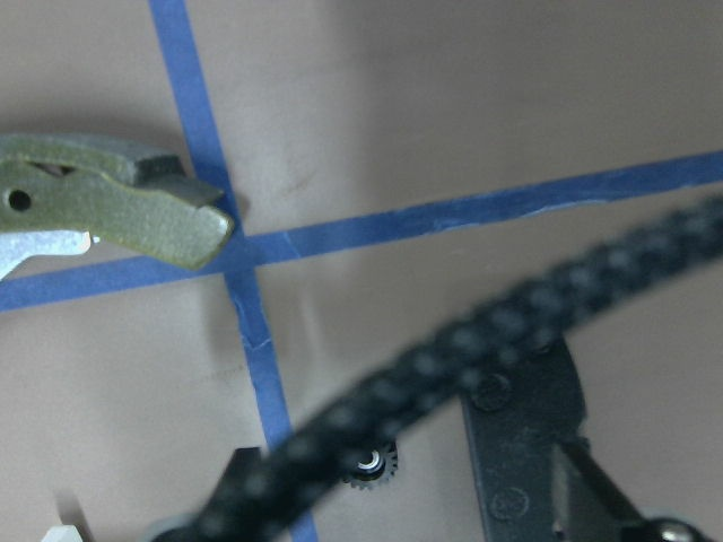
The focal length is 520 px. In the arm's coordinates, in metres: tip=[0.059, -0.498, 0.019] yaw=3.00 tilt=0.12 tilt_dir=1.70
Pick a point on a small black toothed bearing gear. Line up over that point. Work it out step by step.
Small black toothed bearing gear: pixel (375, 471)
Going straight down, the gripper lands at: (398, 422)
Offset right in the image ≈ -0.008 m
Offset up in the image ≈ -0.021 m
Image right, in the arm's axes = (cos(yaw), sin(yaw)) = (cos(3.00), sin(3.00)) = (-0.990, 0.141)
Image up, in the arm's axes = (-sin(yaw), cos(yaw)) = (-0.141, -0.990)
Move = offset right × image right + offset up × image up = -0.008 × (-0.990, 0.141) + (-0.021) × (-0.141, -0.990) = (0.011, 0.020) m
New position = tip + move = (0.059, -0.498) + (0.011, 0.020) = (0.070, -0.478) m
Length of the move = √(0.011² + 0.020²) = 0.023 m
Lined up to begin with (within 0.02 m)? 0.023 ≥ 0.02, so no
